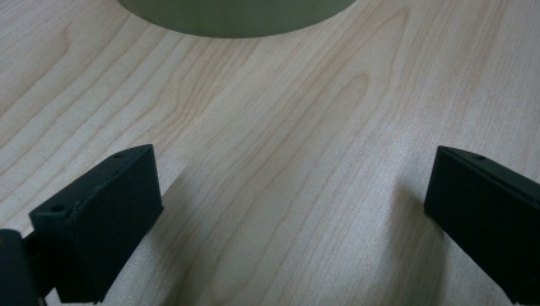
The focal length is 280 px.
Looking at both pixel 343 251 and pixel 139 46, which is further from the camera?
pixel 139 46

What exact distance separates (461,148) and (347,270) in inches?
2.59

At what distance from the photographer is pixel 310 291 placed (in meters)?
0.085

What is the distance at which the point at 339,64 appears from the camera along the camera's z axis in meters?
0.122

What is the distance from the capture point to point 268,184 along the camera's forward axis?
0.326ft

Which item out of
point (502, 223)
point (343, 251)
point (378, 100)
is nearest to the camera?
point (502, 223)

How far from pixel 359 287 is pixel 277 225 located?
32 millimetres

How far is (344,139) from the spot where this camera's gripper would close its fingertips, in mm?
23

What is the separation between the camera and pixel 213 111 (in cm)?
11.2

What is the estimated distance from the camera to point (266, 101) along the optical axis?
114 millimetres

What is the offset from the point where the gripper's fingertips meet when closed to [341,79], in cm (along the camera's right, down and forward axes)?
(2.1, -3.8, 0.6)

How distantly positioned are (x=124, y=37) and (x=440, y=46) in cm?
14.7

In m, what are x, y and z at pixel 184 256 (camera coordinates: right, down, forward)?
(-0.028, 0.034, 0.089)

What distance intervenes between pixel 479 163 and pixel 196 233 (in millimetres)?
85

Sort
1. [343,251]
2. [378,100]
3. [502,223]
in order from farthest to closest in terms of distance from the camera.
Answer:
[378,100] > [343,251] > [502,223]

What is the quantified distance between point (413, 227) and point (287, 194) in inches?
1.74

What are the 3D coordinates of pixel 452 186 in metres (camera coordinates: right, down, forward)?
(0.051, 0.009, 0.076)

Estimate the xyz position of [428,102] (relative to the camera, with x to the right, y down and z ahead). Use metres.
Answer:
(0.066, -0.021, 0.114)

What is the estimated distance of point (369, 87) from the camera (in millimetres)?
117

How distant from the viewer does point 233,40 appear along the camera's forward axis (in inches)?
5.03

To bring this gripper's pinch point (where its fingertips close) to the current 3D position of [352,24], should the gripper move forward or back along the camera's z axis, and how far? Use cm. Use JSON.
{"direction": "forward", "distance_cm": 2.0}

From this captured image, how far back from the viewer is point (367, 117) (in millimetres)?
111

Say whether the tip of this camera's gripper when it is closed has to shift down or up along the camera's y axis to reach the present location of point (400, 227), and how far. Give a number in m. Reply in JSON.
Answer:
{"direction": "down", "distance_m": 0.019}

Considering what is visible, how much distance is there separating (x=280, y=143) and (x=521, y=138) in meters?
0.094

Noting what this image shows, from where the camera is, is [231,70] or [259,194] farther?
[231,70]

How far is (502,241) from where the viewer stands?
0.208 feet

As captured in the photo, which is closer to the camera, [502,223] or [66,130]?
[502,223]
